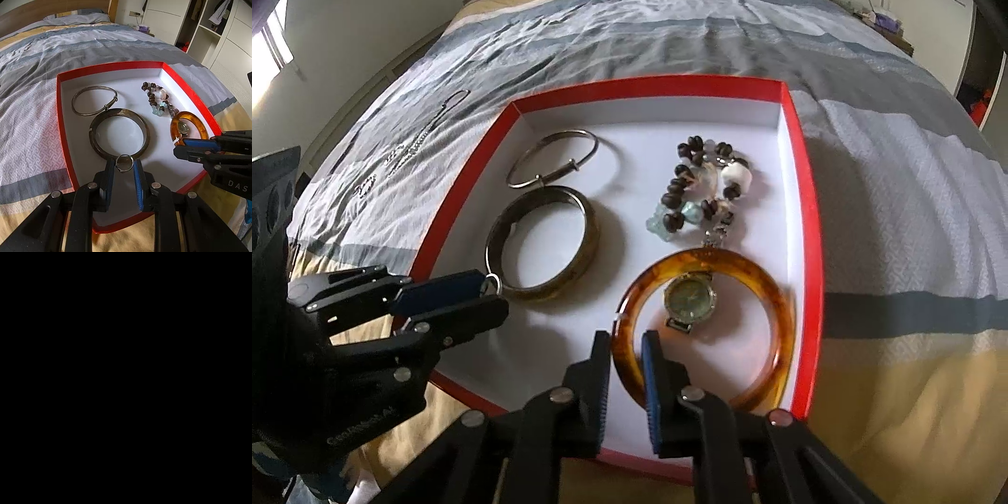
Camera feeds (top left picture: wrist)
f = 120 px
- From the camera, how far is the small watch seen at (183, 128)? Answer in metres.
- Relative to the camera, the small watch seen at (183, 128) sits at a depth of 0.17 metres.
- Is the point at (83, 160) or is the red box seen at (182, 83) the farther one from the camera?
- Comparing how far the point at (83, 160) and the red box seen at (182, 83) are from the camera, the farther is the red box seen at (182, 83).
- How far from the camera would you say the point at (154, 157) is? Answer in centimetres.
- The estimated depth of the point at (154, 157) from the camera is 14 centimetres.
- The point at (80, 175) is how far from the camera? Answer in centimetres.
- The point at (80, 175) is at a depth of 11 centimetres.
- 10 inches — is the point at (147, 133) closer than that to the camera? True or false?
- true
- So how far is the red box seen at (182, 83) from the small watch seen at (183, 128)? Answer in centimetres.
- The red box seen at (182, 83) and the small watch seen at (183, 128) are 9 centimetres apart.
